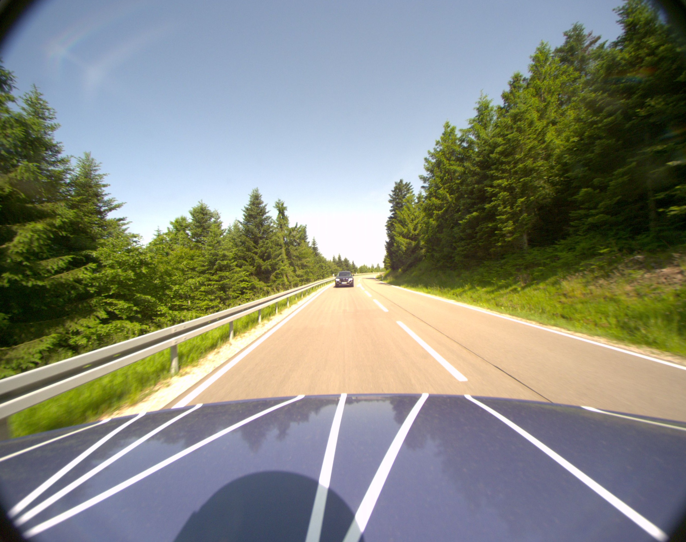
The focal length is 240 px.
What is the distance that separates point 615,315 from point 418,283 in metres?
18.3

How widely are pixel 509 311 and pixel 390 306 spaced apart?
468 centimetres

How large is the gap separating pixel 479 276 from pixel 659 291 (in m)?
9.00

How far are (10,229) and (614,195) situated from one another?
22.0 m

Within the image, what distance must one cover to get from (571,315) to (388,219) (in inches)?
1587

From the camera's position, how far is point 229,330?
21.3 ft

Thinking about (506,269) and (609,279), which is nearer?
(609,279)

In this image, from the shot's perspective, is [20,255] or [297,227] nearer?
[20,255]

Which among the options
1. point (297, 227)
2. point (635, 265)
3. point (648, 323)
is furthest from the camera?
point (297, 227)

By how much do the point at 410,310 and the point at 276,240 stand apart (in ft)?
93.4

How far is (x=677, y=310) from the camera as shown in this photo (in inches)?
231

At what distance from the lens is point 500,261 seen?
1619 centimetres

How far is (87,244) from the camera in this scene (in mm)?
11215

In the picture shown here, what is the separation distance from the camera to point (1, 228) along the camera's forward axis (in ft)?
27.0

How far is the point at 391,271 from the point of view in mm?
56747

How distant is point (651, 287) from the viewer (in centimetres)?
682

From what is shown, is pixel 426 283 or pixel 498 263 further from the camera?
pixel 426 283

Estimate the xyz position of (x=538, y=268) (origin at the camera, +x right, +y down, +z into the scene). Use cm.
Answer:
(979, -26, 1212)

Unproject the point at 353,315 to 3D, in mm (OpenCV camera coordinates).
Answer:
(339, 1606, 9380)

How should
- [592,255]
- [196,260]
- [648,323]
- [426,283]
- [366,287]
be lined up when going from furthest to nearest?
1. [366,287]
2. [426,283]
3. [196,260]
4. [592,255]
5. [648,323]

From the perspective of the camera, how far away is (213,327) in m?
5.11

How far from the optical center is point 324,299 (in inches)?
601

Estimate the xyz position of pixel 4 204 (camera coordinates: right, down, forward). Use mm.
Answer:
(-12860, -2603, 9119)
